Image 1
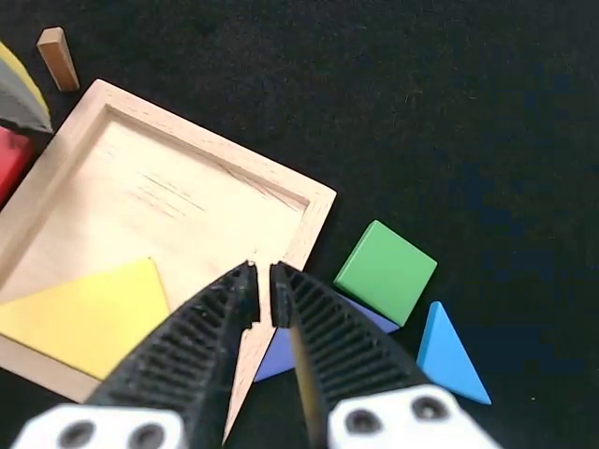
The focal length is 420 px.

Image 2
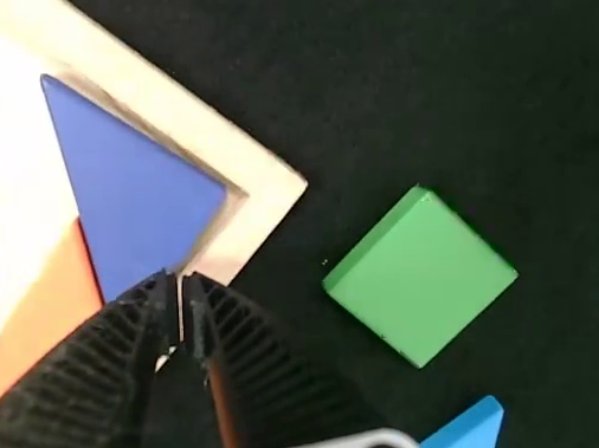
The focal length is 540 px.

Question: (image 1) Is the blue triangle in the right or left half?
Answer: Right.

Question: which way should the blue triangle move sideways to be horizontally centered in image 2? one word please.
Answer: Right.

